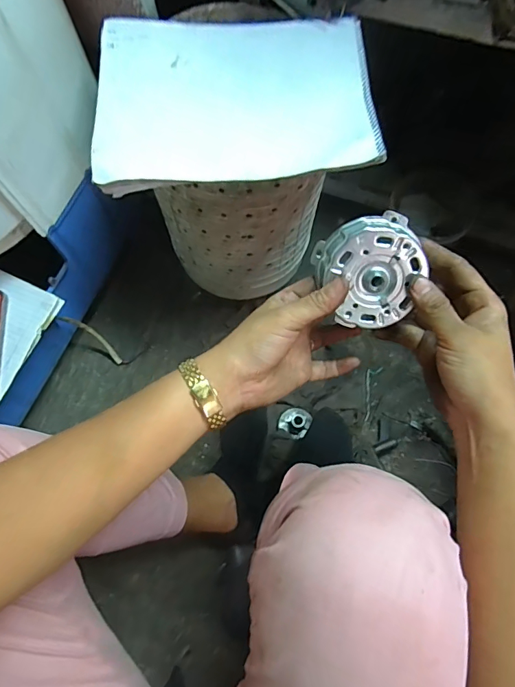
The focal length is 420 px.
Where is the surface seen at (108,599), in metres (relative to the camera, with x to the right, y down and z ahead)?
(-0.229, 0.394, 0.653)

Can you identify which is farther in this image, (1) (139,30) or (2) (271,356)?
(1) (139,30)

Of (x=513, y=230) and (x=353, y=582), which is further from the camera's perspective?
(x=513, y=230)

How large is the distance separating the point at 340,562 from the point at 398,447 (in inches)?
21.55

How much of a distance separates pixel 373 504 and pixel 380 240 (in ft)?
0.596

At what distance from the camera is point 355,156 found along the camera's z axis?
435 mm

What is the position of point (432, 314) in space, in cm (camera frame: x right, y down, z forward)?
(12.6, -2.1, 30.4)

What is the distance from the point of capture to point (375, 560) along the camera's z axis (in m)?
0.212

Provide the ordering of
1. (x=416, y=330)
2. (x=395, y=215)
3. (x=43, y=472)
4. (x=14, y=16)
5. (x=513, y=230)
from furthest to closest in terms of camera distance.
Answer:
(x=513, y=230) > (x=14, y=16) > (x=416, y=330) > (x=395, y=215) > (x=43, y=472)

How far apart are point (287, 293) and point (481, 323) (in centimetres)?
14.5

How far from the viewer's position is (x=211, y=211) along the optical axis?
538 mm

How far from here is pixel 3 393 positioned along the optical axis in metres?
0.591

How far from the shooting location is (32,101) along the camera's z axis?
20.55 inches

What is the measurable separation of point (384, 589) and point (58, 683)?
0.285 m

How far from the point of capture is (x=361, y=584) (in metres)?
0.209

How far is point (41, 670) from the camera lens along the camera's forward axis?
0.322m

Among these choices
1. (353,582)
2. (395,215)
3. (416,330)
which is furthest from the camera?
(416,330)

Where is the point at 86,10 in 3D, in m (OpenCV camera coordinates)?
(-0.218, -0.424, 0.540)

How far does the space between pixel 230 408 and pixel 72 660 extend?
0.245m

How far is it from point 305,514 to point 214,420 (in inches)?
3.81

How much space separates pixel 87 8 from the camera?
536 mm

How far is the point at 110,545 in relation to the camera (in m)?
0.440

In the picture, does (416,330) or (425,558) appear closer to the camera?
(425,558)
